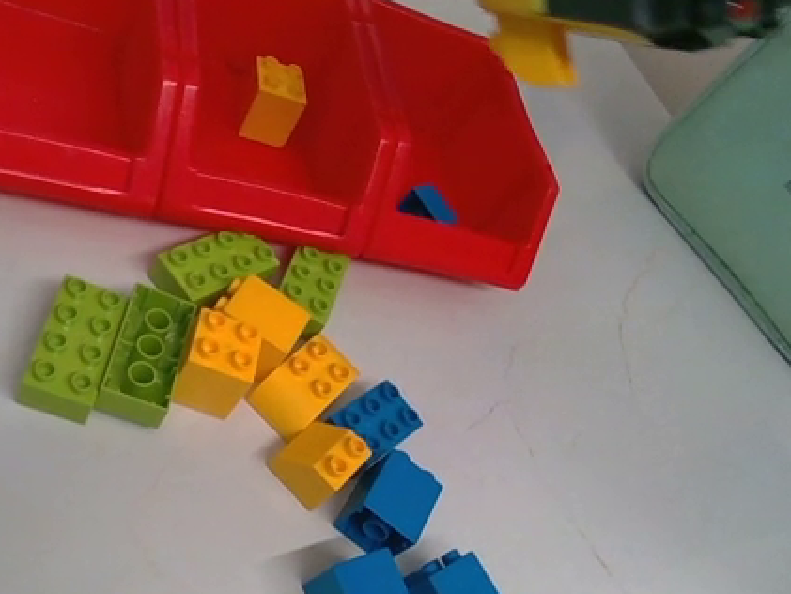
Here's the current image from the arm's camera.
What would you say the width of the small yellow lego seen at (x=280, y=100) is?
Options: 3.1 cm | 2.0 cm
Answer:
3.1 cm
Give the true size of the small yellow lego seen at (x=280, y=100) along its longest axis.
Options: 27.2 cm | 8.5 cm | 15.2 cm | 4.8 cm
Answer:
4.8 cm
Depth-wise, the lime green lego seen at (x=59, y=386) or the small yellow lego seen at (x=280, y=100): which comes first?
Options: the lime green lego | the small yellow lego
Answer:
the lime green lego
Give your best guess for how wide the lime green lego seen at (x=59, y=386) is.
Options: 1.6 cm | 3.0 cm
Answer:
3.0 cm
